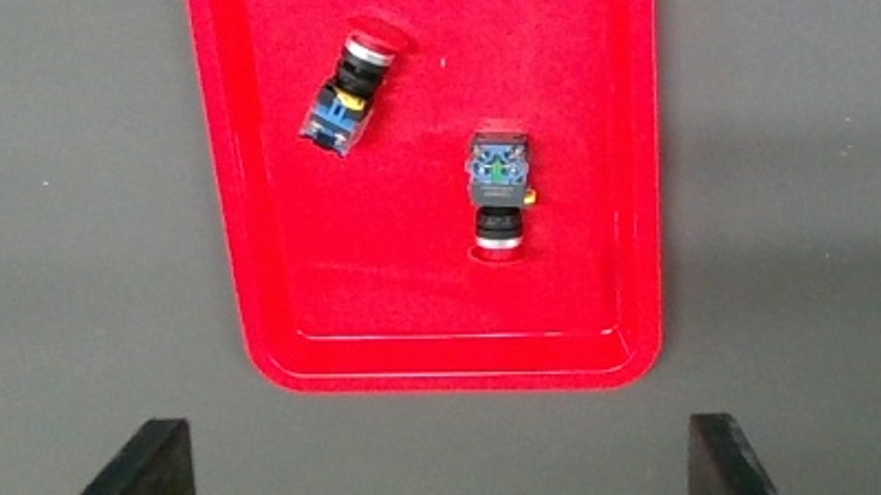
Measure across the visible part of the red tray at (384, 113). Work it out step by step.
Physical size ~ 26.6 cm
Edge pixels: (207, 119), (654, 105)
Apparent size = sqrt((654 - 207)**2 + (119 - 105)**2) = 447 px
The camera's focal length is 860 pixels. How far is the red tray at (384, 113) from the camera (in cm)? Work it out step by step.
Distance = focal length * physical size / apparent size = 860 * 26.6 / 447 = 51.2 cm
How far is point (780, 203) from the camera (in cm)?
51.9
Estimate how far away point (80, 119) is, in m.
0.547
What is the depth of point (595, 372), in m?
0.536
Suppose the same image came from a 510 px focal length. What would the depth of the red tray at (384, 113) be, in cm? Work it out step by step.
Distance = focal length * physical size / apparent size = 510 * 26.6 / 447 = 30.3 cm
